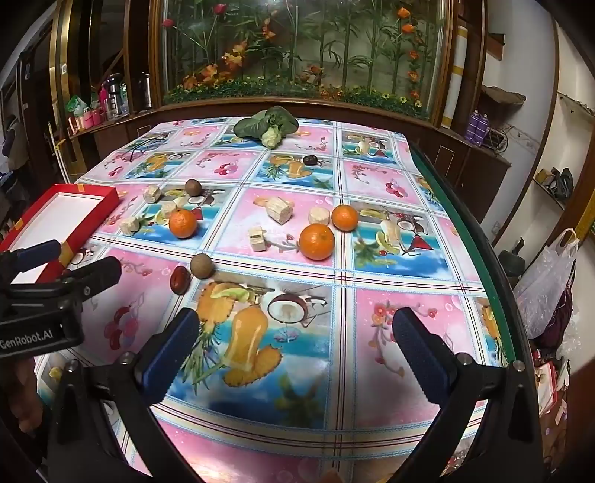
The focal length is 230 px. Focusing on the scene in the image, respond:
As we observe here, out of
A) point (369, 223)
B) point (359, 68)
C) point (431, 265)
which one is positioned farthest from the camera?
point (359, 68)

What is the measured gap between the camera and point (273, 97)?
1.106 metres

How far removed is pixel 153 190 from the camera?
279 mm

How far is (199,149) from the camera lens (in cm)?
44.1

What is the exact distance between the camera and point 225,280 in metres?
0.204

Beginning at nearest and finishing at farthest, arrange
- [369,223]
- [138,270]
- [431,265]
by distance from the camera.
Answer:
[138,270] → [431,265] → [369,223]

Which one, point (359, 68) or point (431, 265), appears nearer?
point (431, 265)

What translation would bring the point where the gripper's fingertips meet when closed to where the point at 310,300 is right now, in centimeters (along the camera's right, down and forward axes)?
(1.3, 1.1, 6.5)

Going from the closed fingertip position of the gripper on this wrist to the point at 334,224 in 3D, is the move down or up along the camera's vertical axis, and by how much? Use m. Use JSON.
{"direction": "up", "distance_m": 0.060}

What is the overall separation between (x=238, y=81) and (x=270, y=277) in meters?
1.373

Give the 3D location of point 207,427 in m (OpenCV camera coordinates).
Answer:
(-0.058, 0.121, 0.108)

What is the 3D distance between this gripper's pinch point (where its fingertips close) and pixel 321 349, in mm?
57

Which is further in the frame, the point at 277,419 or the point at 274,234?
the point at 274,234

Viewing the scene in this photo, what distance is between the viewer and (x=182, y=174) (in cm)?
35.1

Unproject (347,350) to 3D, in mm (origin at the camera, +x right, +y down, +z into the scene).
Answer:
(41, 82, 160)

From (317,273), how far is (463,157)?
136.9cm

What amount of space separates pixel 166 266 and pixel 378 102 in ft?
4.466

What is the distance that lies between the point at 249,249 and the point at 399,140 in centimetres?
48.9

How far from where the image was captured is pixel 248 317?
0.584ft

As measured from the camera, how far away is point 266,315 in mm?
181

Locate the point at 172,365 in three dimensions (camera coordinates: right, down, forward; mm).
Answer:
(-48, 47, 71)

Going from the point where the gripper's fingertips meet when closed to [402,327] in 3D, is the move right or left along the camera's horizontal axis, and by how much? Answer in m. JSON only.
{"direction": "right", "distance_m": 0.048}

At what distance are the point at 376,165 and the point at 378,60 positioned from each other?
109.2cm

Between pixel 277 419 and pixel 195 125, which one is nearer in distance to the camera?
pixel 277 419

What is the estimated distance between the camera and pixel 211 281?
0.659 feet

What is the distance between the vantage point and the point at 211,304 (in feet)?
0.603

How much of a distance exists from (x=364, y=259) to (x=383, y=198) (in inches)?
5.58
